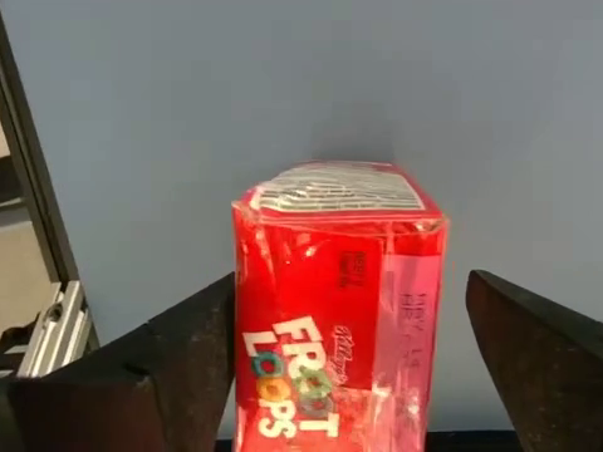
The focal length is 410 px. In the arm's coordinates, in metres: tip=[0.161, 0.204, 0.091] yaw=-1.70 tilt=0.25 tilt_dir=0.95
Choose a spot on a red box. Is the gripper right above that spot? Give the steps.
Red box: pixel (334, 313)
Where the gripper would land: (366, 291)
Offset right in the image ≈ -0.002 m
Offset up in the image ≈ 0.008 m, ignoring height (the point only appears below the landing spot because of the viewpoint)
Image right, in the arm's axes = (cos(yaw), sin(yaw)) = (cos(-1.70), sin(-1.70)) = (-0.129, -0.992)
Image up, in the arm's axes = (-sin(yaw), cos(yaw)) = (0.992, -0.129)
Move = offset right * image right + offset up * image up = -0.002 * (-0.129, -0.992) + 0.008 * (0.992, -0.129) = (0.008, 0.001) m
Goal = tip + move = (0.161, 0.204) + (0.008, 0.001) = (0.169, 0.205) m
Length of the move = sqrt(0.008^2 + 0.001^2) = 0.008 m
Lined up (within 0.02 m)? 0.008 < 0.02, so yes
